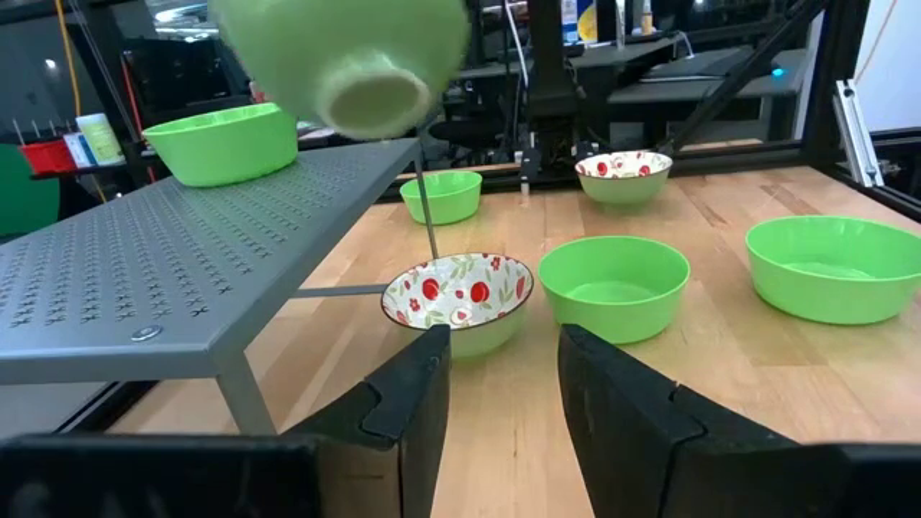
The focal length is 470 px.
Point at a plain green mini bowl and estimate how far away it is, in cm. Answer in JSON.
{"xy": [225, 146], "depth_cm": 34.6}
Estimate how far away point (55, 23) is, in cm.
214.9
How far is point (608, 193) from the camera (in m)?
0.586
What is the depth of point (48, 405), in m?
0.402
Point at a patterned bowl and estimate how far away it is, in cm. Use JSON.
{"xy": [465, 289], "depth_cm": 42.7}
